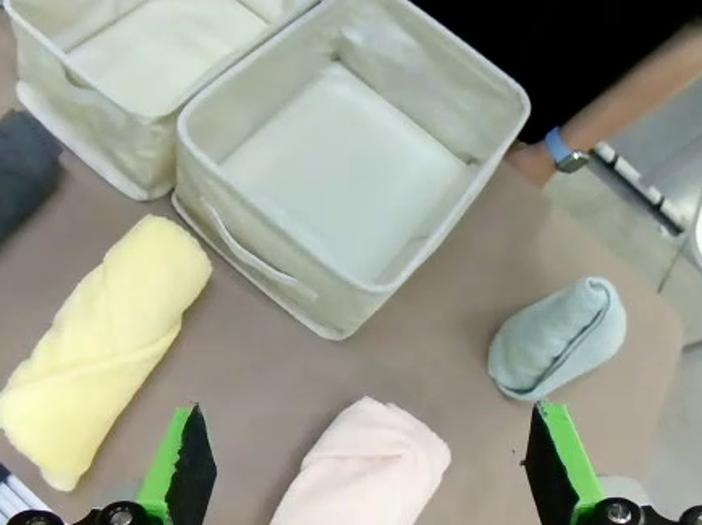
Query: Which would the camera see as farther away: the spot at <469, 277> or the spot at <570, 496>?
Result: the spot at <469, 277>
Query: Estimate how far the spot at <387, 517> lies from the spot at <699, 499> in the physical scene. (Unit: cm)
Result: 181.9cm
Query: How far away from the viewer does the spot at <638, 238> sit, in cm?
Result: 196.6cm
Query: depth of the spot at <212, 58>
(Unit: cm)
Result: 61.4cm
Query: I'm trying to tell which is farther from the camera, the spot at <387, 517> or the spot at <444, 346>.
Result: the spot at <444, 346>
Query: Range to the spot at <699, 499>, in cm?
Result: 166.3cm
